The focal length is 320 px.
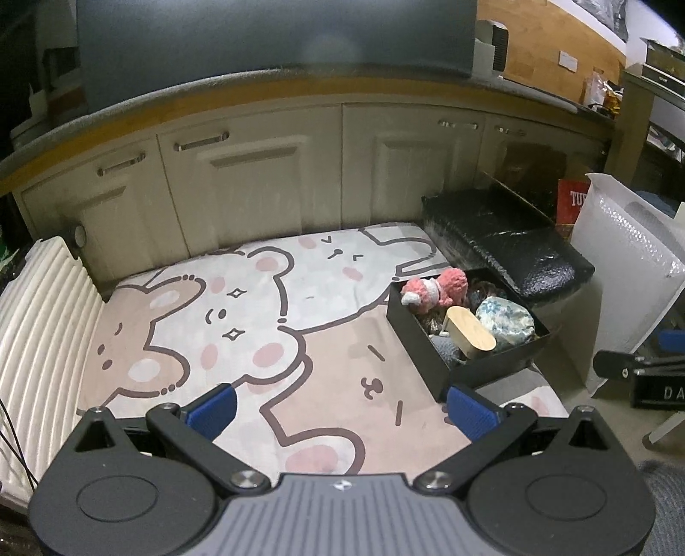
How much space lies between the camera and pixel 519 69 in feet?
3.25

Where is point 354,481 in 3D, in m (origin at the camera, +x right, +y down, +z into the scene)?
(0.003, 0.036, 0.061)

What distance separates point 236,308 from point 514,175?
771 mm

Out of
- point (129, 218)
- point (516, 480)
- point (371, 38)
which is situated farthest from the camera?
point (129, 218)

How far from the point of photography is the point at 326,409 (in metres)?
0.40

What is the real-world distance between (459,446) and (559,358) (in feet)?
1.63

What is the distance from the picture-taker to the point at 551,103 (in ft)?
1.81

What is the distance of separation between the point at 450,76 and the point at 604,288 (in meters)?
0.55

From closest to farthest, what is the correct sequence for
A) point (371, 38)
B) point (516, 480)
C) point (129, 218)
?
point (516, 480)
point (371, 38)
point (129, 218)

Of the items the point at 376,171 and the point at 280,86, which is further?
the point at 376,171

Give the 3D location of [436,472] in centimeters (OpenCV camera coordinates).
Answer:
(2.1, 3.5, 6.2)

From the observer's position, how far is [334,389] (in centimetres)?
41.8

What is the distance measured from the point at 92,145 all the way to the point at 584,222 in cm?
102.8

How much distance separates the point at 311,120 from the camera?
0.52 metres

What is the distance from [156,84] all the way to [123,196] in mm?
238

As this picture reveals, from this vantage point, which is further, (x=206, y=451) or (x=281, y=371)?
(x=281, y=371)

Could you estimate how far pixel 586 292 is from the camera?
1.882 ft

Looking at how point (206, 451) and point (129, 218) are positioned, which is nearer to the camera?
point (206, 451)

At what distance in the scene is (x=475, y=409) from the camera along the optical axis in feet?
0.36

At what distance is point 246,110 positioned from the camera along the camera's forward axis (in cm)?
46.3

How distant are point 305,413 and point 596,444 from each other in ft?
1.18

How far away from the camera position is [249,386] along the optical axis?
0.42 metres

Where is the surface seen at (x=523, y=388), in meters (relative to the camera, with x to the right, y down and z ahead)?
(0.273, 0.114, 0.413)
